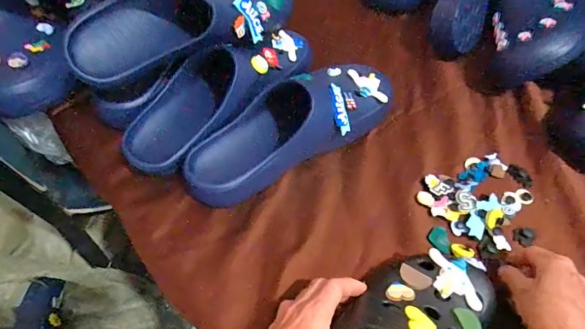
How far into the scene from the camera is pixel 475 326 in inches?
13.33

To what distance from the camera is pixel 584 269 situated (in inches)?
17.01

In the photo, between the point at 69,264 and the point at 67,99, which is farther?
the point at 69,264

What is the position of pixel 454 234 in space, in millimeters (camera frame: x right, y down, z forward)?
(192, 83, 449)

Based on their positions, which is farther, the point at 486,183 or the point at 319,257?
the point at 486,183

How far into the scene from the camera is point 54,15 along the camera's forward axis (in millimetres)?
547

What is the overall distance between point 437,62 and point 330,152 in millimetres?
261

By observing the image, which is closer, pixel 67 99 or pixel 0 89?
pixel 0 89

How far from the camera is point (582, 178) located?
0.492 m

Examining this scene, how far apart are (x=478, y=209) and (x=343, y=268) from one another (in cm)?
18.1

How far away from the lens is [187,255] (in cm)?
43.3

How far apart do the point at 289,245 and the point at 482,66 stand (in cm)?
41.2

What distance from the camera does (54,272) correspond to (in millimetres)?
814

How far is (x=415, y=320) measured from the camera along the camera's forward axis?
0.319 metres

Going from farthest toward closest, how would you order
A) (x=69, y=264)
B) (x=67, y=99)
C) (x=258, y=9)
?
(x=69, y=264), (x=67, y=99), (x=258, y=9)

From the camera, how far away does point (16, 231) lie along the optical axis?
85.0cm

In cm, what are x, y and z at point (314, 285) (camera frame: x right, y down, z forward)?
(2.1, 11.5, 35.8)

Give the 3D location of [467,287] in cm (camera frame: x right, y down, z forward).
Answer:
(16.6, 11.6, 35.9)

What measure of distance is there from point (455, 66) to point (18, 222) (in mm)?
951

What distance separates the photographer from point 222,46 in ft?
1.469

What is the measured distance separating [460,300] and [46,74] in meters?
0.569

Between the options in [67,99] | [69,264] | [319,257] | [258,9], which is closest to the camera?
[319,257]

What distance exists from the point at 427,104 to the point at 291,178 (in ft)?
0.806
